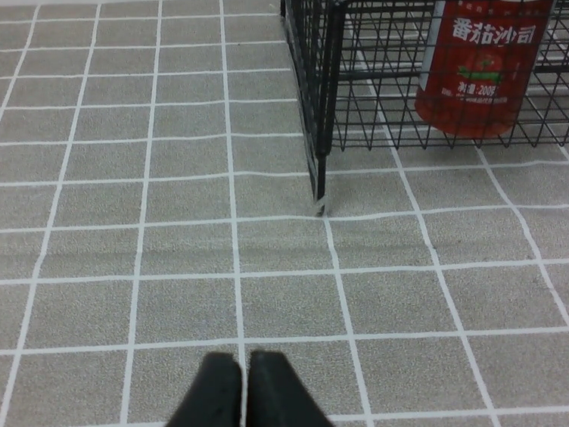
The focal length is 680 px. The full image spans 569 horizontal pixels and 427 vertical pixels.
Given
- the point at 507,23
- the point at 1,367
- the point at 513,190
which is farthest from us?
the point at 513,190

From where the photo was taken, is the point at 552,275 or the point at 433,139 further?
the point at 433,139

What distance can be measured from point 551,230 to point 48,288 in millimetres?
253

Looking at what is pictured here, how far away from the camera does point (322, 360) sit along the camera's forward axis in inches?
11.42

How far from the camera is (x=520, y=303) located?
323 mm

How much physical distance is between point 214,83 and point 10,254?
0.641 ft

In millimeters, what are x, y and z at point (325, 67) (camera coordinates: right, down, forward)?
(18, -66, 311)

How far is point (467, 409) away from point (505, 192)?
0.149 metres

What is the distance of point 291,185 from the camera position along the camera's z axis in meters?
0.382

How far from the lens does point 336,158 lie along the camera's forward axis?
0.404 metres

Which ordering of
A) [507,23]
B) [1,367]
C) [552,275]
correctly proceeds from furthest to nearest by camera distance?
[552,275] > [507,23] > [1,367]

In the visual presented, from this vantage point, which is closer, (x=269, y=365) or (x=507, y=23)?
(x=269, y=365)

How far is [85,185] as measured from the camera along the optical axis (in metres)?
0.374

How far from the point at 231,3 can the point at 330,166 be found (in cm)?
23.3

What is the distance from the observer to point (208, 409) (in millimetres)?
91

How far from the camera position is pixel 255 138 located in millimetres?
418

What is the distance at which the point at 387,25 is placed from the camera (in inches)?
20.93

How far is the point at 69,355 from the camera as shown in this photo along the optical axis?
0.284m

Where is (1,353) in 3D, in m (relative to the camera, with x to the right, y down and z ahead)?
(-0.121, 0.060, 0.282)

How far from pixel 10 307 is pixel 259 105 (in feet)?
0.695

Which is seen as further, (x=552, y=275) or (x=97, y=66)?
(x=97, y=66)

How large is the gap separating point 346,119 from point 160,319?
0.612ft

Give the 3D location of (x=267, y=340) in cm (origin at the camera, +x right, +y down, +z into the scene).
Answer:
(-0.7, 5.5, 29.7)
